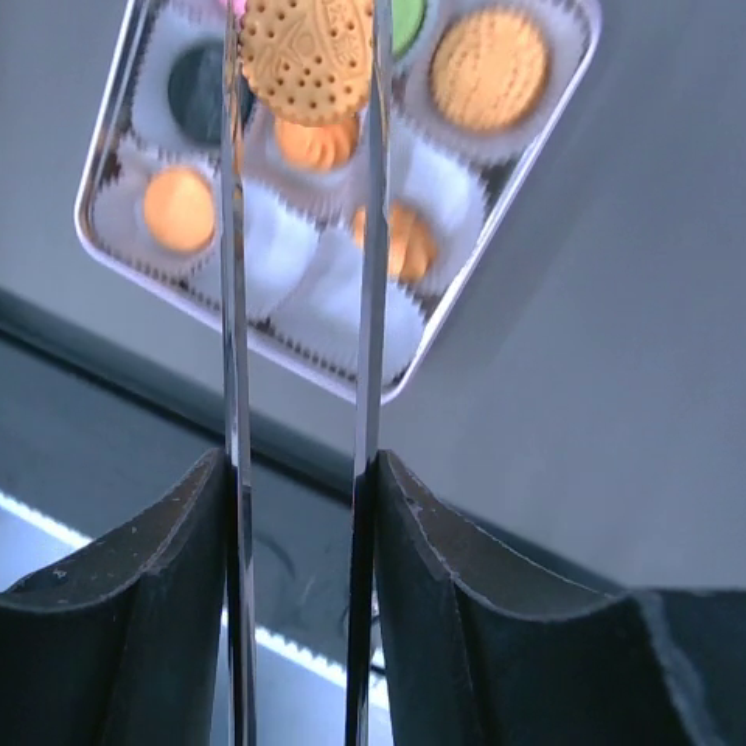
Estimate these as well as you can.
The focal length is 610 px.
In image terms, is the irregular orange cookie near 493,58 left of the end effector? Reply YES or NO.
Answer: NO
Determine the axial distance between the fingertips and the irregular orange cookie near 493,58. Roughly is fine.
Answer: 19 cm
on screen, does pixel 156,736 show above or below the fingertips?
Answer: below
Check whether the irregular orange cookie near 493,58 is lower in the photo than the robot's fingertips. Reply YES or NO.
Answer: NO
